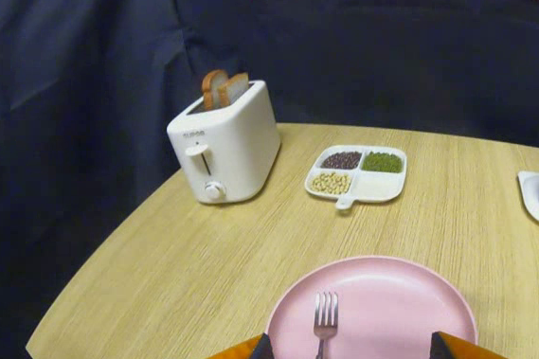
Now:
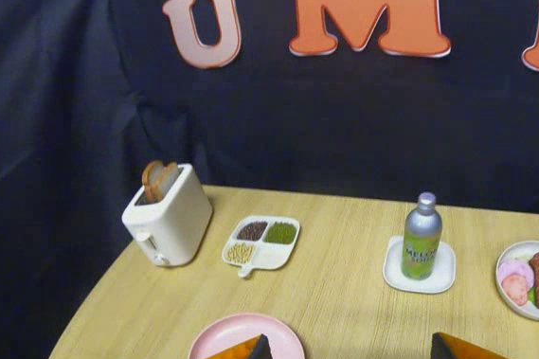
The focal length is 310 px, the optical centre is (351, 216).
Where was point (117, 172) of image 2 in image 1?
[154, 112]
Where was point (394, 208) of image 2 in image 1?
[505, 147]
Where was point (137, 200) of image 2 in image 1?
[193, 109]
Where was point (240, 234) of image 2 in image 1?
[326, 163]
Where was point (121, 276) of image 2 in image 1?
[147, 222]
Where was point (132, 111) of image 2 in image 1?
[178, 46]
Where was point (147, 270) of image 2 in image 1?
[187, 211]
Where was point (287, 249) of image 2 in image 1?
[398, 178]
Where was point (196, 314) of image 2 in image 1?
[270, 262]
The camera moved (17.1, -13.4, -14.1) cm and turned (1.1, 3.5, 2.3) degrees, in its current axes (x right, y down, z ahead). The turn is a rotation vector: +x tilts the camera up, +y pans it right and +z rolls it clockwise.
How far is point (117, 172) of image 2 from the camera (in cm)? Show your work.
Match in image 1: (154, 112)
Lens distortion: too large to triangulate
Depth by eye ≈ 86.2 cm
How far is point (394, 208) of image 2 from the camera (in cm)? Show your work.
Match in image 1: (505, 147)
Lens distortion: too large to triangulate
Depth by eye ≈ 73.7 cm
